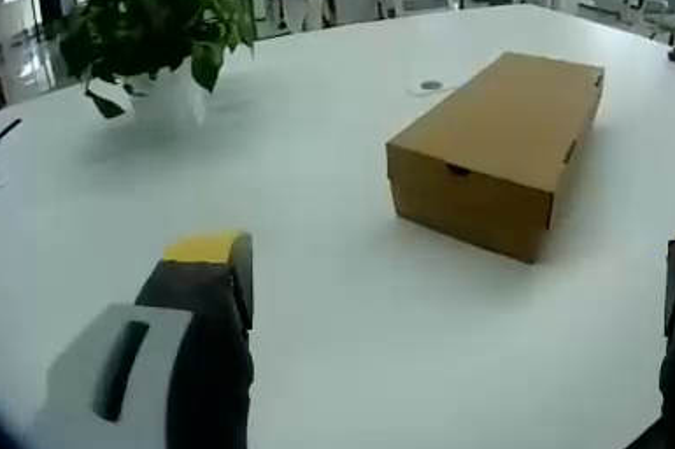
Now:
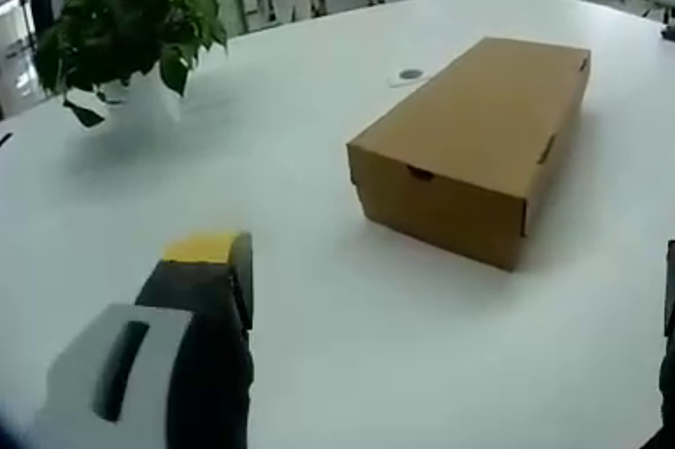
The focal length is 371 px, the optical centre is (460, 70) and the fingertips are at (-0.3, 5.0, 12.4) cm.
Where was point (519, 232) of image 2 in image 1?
[544, 224]
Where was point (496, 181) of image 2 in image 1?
[526, 177]
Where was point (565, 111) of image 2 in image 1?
[583, 121]
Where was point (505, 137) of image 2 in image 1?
[533, 141]
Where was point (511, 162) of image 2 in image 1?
[539, 161]
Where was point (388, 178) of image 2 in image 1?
[424, 174]
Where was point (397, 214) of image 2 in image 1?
[426, 209]
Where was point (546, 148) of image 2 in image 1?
[569, 151]
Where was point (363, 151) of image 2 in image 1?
[402, 150]
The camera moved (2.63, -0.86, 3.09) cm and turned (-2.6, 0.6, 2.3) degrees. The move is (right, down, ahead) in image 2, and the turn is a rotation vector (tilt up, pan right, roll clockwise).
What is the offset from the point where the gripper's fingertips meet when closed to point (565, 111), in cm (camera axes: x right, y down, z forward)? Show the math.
Same point in image 1: (583, 121)
Lens distortion: too large to triangulate
Depth by eye: about 33.5 cm
Right of the camera: about 9.7 cm
Down from the camera: about 3.8 cm
From the fingertips = (right, down, depth) - fingertips = (9.7, 3.8, 33.5) - (-0.3, 5.0, 12.4) = (10.0, -1.2, 21.1) cm
Between the fingers? no
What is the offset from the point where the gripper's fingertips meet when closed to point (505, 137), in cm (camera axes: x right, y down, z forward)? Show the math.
Same point in image 1: (533, 141)
Lens distortion: small
Corrected for the turn = (533, 141) rotated by (2.6, -0.6, -2.3) degrees = (531, 121)
Disparity in x = 531 - 505 = 26 px
Pixels from centre = 531 - 460 = 71 px
Depth = (focal length * move right - pixels from centre * move ahead) / disparity = (371 * 2.63 - 71 * 3.09) / 26 = (975.73 - 219.39) / 26 = 756.34 / 26 = 29.1 cm
Right of the camera: about 3.6 cm
Down from the camera: about 5.4 cm
From the fingertips = (right, down, depth) - fingertips = (3.6, 5.4, 29.1) - (-0.3, 5.0, 12.4) = (3.9, 0.4, 16.7) cm
Between the fingers? no
